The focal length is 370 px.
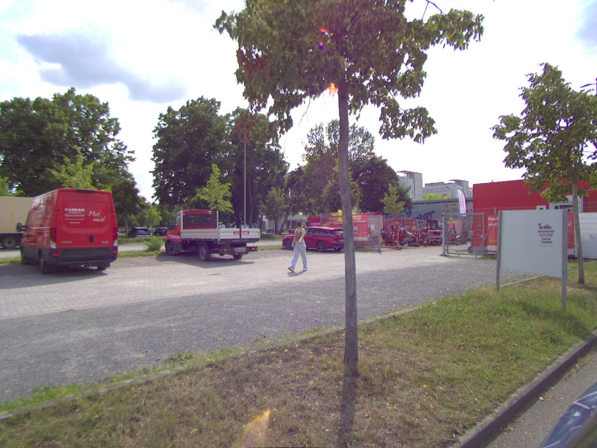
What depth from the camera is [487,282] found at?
361 inches

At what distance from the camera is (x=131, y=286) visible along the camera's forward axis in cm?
928

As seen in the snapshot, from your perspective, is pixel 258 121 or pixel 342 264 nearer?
pixel 258 121

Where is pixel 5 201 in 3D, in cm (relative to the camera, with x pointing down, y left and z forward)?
(-153, 2057, 2538)

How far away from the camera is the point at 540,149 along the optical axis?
29.4 ft

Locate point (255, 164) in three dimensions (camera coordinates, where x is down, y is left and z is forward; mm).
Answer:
(-10029, 7546, 64942)

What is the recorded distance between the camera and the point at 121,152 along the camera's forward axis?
60.4 meters

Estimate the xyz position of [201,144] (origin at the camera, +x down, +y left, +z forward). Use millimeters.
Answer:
(-11296, 14345, 54145)

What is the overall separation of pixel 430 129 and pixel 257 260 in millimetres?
13312

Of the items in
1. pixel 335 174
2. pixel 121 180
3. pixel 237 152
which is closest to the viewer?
pixel 335 174

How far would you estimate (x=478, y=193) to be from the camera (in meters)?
21.0

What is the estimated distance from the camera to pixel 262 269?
13.1 meters

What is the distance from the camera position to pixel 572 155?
8.50 metres

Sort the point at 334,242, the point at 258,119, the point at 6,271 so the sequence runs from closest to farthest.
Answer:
the point at 258,119, the point at 6,271, the point at 334,242

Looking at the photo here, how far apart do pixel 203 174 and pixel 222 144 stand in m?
5.45

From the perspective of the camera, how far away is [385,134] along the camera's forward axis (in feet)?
10.9

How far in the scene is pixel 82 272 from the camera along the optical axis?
39.5ft

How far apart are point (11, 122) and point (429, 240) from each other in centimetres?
5497

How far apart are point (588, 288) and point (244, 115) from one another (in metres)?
8.52

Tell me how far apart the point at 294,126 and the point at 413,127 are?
1.10m

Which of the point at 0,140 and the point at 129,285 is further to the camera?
the point at 0,140

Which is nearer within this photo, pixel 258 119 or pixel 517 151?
pixel 258 119

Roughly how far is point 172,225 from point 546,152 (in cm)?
1559
